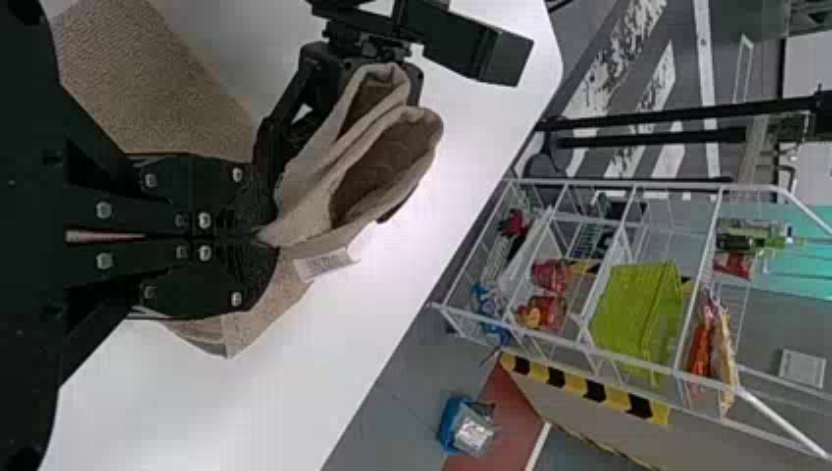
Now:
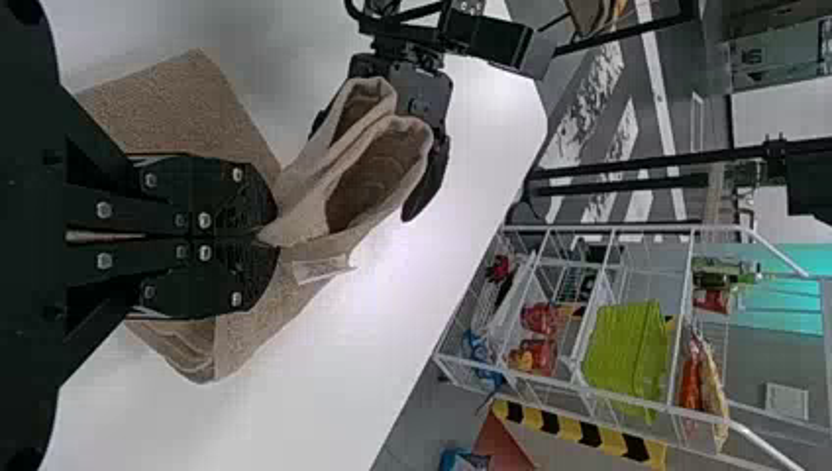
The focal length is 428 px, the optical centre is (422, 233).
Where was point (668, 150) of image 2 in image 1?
[707, 99]
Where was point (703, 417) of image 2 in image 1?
[710, 383]
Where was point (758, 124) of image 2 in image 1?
[813, 72]
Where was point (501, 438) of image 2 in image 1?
[508, 388]
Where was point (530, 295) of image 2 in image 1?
[543, 250]
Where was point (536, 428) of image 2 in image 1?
[542, 381]
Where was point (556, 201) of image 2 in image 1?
[578, 153]
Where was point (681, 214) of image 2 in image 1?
[715, 171]
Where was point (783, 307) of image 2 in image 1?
[812, 273]
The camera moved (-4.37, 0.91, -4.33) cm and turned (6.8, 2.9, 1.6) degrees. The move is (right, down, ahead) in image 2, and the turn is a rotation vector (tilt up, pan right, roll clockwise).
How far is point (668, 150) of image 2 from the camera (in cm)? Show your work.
Same point in image 1: (707, 99)
Lens distortion: small
Without the rotation = (707, 99) rotated by (-6.8, -2.9, -1.6) degrees = (666, 149)
Shift in x = 666 - 668 = -2 px, too small to triangulate
Depth by eye: about 539.9 cm
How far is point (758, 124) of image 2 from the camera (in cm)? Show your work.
Same point in image 1: (813, 72)
Lens distortion: small
Without the rotation = (813, 72) rotated by (-6.8, -2.9, -1.6) degrees = (758, 124)
Shift in x = 758 - 758 = 0 px, too small to triangulate
Depth by eye: about 819.8 cm
